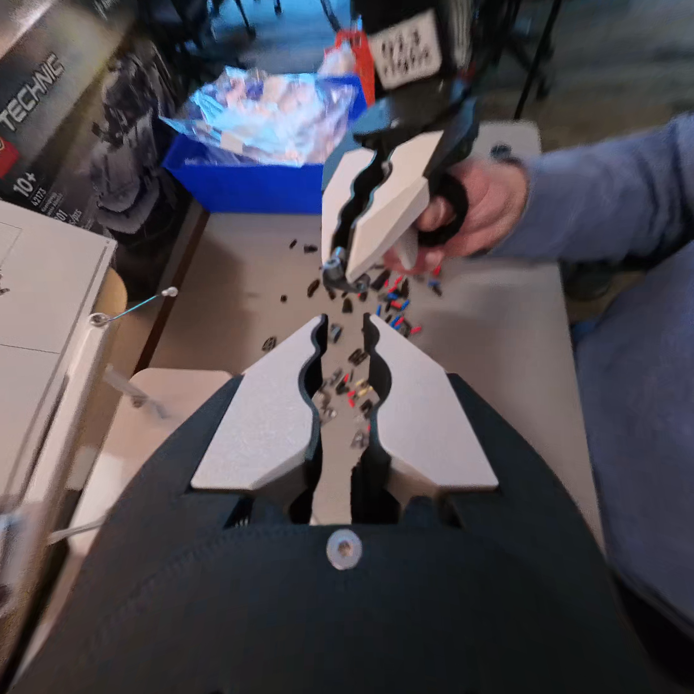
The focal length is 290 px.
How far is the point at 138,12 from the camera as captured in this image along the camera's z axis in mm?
429

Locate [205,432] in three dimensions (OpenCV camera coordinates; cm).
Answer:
(-3.6, 2.2, 7.5)

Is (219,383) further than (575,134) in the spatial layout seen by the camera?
No

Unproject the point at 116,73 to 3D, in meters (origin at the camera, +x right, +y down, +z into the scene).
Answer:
(-0.317, -0.377, 0.401)

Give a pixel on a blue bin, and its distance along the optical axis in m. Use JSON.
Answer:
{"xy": [244, 184], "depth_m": 0.461}

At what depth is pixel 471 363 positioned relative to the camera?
1.232 ft

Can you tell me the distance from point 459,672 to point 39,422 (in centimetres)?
29.3

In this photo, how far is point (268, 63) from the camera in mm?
2158

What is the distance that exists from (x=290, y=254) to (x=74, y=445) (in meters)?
0.36

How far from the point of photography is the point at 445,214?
0.579ft

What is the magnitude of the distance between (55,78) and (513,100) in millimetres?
2161

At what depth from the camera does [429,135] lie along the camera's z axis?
0.16 metres

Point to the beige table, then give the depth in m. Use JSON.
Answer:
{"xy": [488, 338], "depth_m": 0.385}

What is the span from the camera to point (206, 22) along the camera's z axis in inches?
69.51

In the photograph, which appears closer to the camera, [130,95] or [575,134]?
[130,95]

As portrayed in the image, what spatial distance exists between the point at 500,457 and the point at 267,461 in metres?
0.05

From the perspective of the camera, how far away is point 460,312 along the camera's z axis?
0.40 meters

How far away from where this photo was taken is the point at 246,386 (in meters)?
0.09

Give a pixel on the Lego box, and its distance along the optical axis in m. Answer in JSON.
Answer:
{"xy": [45, 112], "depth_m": 0.323}

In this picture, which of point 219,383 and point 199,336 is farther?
point 199,336
